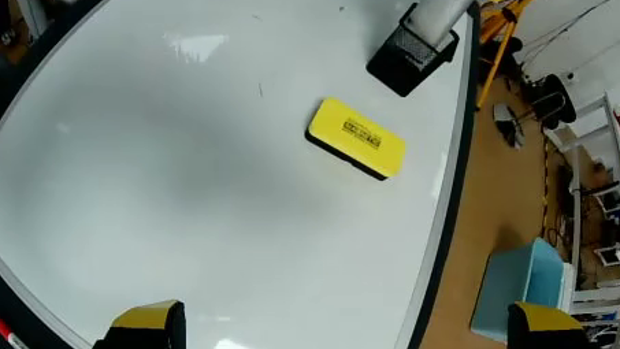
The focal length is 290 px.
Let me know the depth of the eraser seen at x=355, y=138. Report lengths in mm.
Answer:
Around 306 millimeters
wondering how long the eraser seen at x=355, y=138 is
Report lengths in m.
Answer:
Around 0.112 meters
